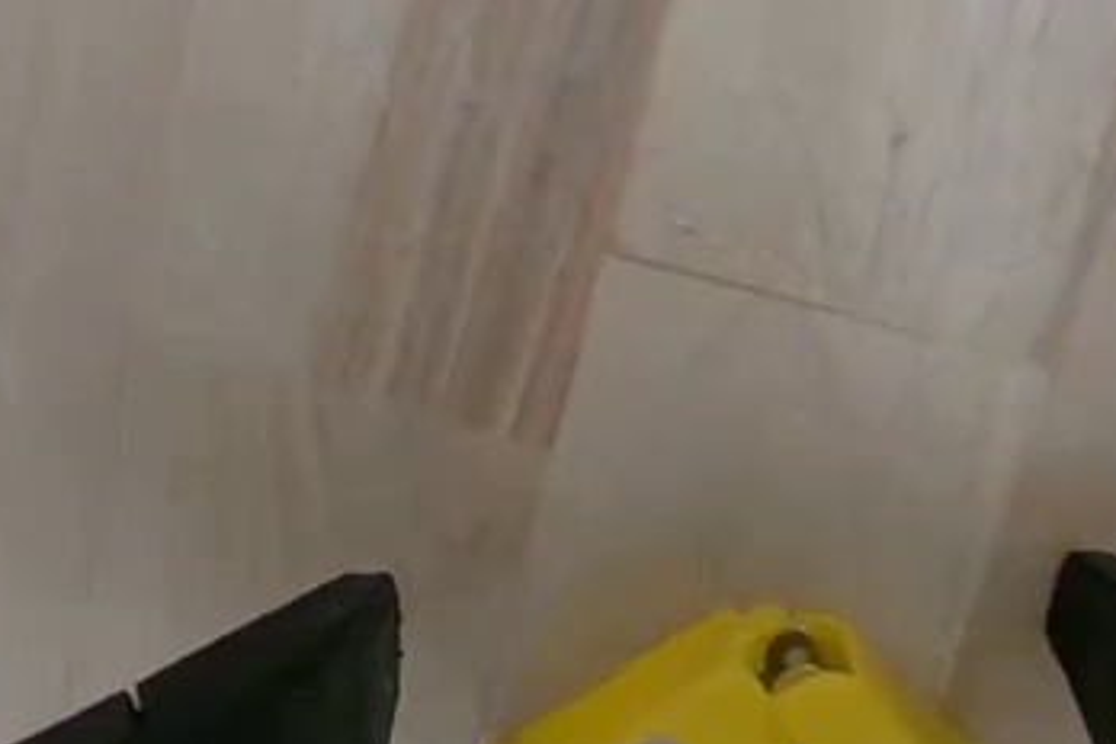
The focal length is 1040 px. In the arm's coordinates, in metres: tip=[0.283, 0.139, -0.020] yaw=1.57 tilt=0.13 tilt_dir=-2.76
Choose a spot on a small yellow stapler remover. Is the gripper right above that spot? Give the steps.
Small yellow stapler remover: pixel (764, 691)
Where the gripper would land: (728, 603)
Offset right in the picture ≈ 0.002 m
Offset up in the picture ≈ 0.002 m
Picture right, in the arm's axes = (cos(yaw), sin(yaw)) = (cos(1.57), sin(1.57)) = (0.001, 1.000)
Picture up, in the arm's axes = (-sin(yaw), cos(yaw)) = (-1.000, 0.001)
Move = offset right × picture right + offset up × picture up = 0.002 × (0.001, 1.000) + 0.002 × (-1.000, 0.001) = (-0.002, 0.002) m
Goal = tip + move = (0.283, 0.139) + (-0.002, 0.002) = (0.281, 0.141) m
Length of the move = √((-0.002)² + 0.002²) = 0.003 m
Lined up (within 0.02 m)? 0.003 < 0.02, so yes
